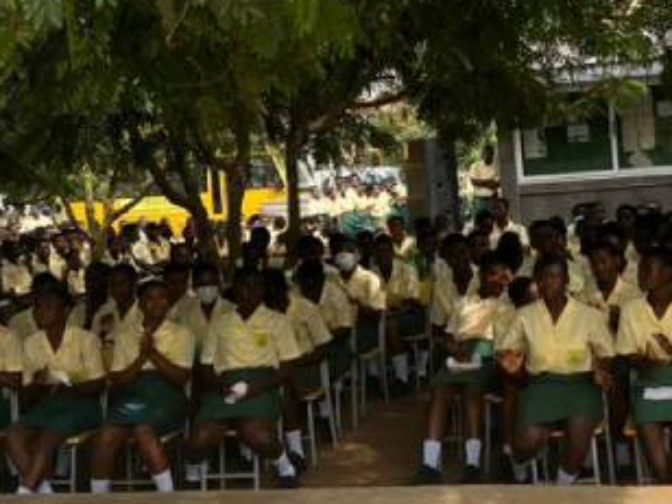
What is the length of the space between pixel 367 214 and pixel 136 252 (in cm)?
981

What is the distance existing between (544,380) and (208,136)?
2.47 metres

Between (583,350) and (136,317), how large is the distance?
99.4 inches

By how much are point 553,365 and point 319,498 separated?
2.09 meters

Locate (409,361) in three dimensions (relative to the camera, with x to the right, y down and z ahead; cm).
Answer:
(58, 86, 1224)

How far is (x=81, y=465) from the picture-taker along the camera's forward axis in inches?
363

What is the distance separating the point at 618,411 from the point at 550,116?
2.88 metres

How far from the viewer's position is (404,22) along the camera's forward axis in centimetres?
875

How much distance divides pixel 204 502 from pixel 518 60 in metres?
4.12

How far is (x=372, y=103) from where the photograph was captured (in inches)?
463

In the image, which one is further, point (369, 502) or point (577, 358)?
point (577, 358)

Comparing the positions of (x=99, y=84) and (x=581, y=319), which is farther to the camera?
(x=581, y=319)

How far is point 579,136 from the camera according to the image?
1652 centimetres

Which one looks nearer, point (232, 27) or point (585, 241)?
point (232, 27)

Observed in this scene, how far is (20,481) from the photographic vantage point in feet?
27.5

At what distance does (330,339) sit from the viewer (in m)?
9.83

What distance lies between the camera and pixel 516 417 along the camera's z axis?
27.5ft

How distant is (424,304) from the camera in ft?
39.8

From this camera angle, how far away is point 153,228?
20.8 m

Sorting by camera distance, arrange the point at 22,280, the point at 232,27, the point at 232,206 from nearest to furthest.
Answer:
1. the point at 232,27
2. the point at 232,206
3. the point at 22,280

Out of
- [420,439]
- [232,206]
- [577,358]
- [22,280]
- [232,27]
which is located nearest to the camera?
[232,27]

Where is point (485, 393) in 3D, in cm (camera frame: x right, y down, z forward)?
(86, 81, 881)

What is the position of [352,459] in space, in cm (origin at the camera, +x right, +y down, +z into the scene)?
(11, 131, 981)
